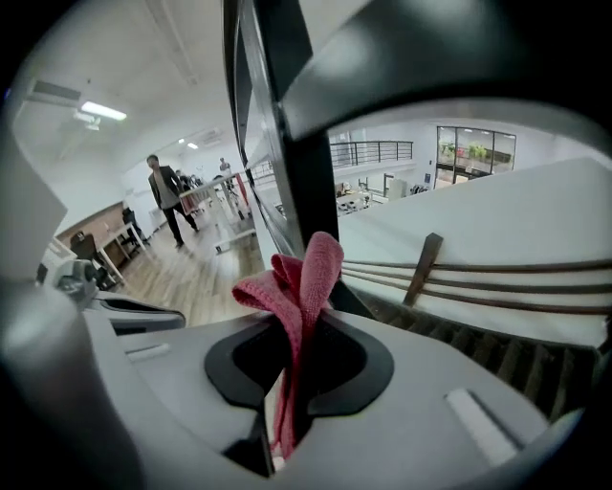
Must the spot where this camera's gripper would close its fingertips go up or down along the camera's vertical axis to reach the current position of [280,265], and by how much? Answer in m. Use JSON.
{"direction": "up", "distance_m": 0.034}

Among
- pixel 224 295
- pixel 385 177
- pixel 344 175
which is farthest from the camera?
pixel 385 177

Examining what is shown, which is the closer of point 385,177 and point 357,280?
point 357,280

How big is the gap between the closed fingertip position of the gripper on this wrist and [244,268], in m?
1.212

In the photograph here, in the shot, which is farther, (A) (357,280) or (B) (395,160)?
(B) (395,160)

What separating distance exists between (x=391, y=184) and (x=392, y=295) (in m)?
6.587

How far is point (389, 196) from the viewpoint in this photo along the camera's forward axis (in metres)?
6.742

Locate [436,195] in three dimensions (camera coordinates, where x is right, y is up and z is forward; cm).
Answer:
(116.9, 39.9, 98.4)

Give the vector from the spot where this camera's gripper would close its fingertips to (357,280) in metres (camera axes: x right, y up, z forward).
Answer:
(1.079, -0.784, 2.708)

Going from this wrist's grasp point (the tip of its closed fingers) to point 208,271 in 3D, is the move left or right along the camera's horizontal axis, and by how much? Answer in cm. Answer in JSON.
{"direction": "left", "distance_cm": 93.6}

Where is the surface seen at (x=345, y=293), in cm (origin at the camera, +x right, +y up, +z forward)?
(5.0, -6.6, 17.0)

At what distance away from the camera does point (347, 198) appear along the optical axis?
17.454 ft

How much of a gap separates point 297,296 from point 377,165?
5956mm

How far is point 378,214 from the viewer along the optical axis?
1787 millimetres

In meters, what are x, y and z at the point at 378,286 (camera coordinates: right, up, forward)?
(1.215, -0.770, 2.183)

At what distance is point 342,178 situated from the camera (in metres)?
4.314

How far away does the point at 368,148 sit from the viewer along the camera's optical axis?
178.67 inches

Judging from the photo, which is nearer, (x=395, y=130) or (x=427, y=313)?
(x=427, y=313)

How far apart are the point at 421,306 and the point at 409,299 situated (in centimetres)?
18.8

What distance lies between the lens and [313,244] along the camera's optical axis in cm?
10.3

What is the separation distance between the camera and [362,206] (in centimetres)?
553.2

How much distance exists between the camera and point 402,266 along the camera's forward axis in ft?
5.174

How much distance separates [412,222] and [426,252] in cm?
35.1

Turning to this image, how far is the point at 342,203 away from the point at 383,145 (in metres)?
2.882

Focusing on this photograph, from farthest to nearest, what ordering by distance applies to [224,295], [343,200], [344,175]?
[343,200], [344,175], [224,295]

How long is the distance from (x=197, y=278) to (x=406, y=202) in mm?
2257

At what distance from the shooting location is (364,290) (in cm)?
260.1
